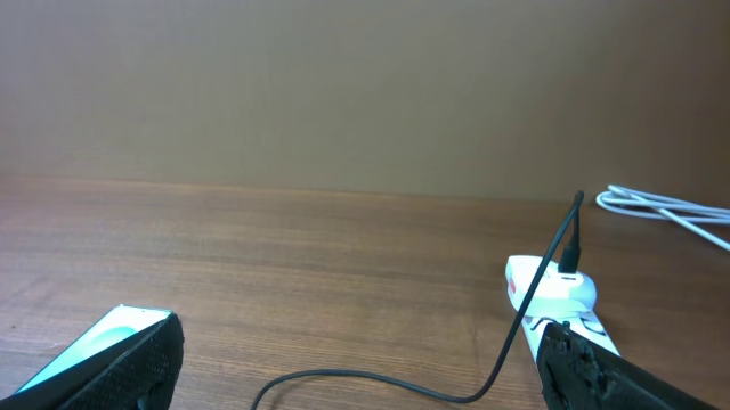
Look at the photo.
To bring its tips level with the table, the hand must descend 0.188 metres.
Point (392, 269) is 0.000 metres above the table.
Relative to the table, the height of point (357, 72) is 0.198 metres.
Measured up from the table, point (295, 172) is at 0.032 metres.
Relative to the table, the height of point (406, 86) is 0.179 metres.
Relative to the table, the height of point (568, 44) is 0.243 metres.
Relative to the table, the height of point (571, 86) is 0.186 metres.
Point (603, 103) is 0.163 metres above the table.
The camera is 0.261 metres above the table.
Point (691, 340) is 0.000 metres above the table.
